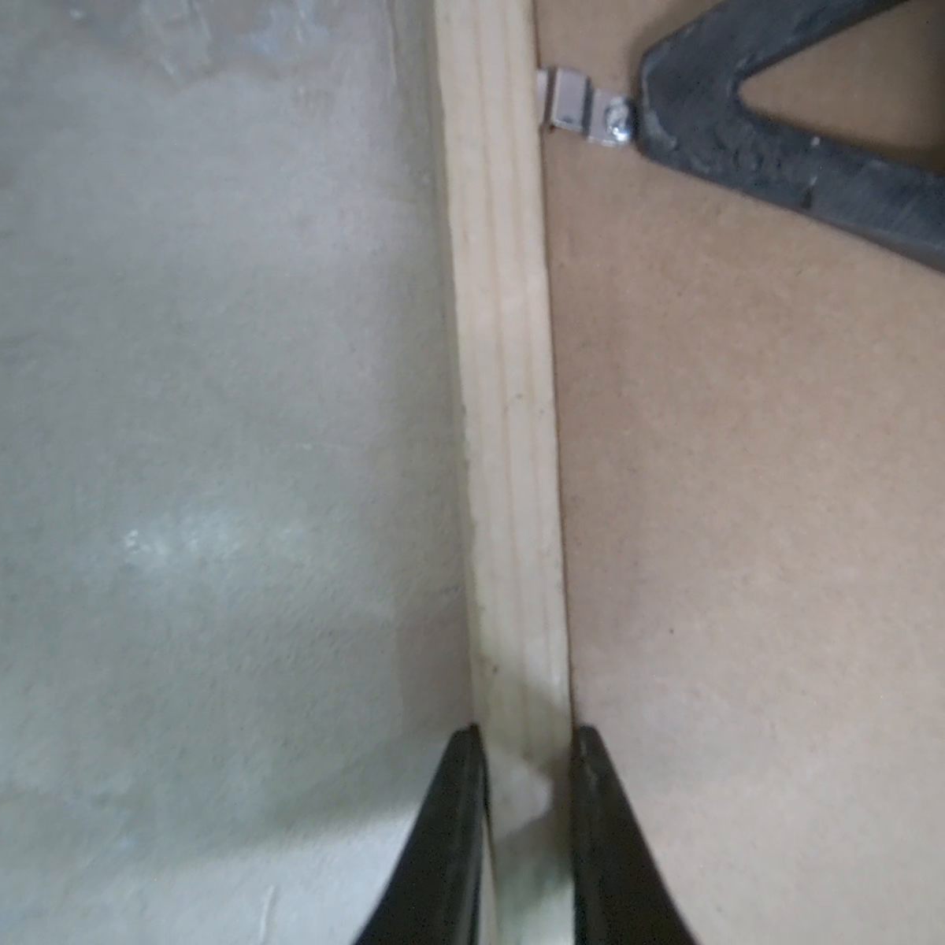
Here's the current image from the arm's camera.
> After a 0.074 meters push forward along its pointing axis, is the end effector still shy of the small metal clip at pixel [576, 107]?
no
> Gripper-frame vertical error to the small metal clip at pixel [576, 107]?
up 0.096 meters
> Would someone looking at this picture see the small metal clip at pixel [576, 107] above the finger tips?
yes
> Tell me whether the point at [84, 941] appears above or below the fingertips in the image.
below
